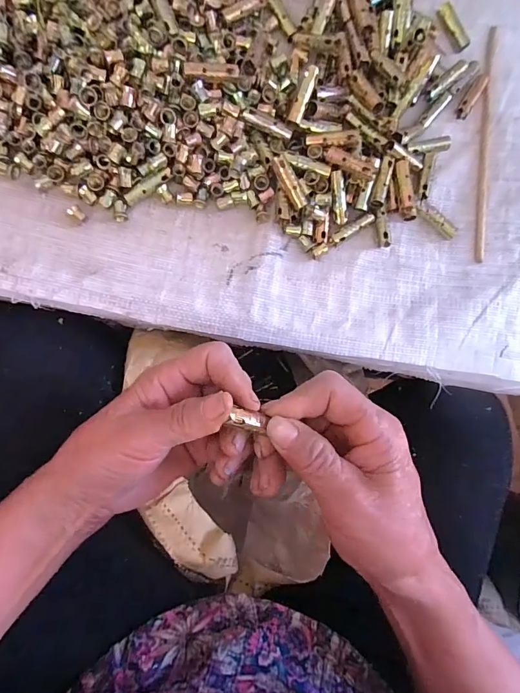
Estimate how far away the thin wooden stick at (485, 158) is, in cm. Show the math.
Endpoints: (491, 27), (478, 262)
True span ≈ 20.6 cm
Apparent span = √((491 − 478)² + (262 − 27)²) = 235 px
Focal length ≈ 380 px
Depth = focal length × true span / apparent span = 380 × 20.6 / 235 = 33.3 cm
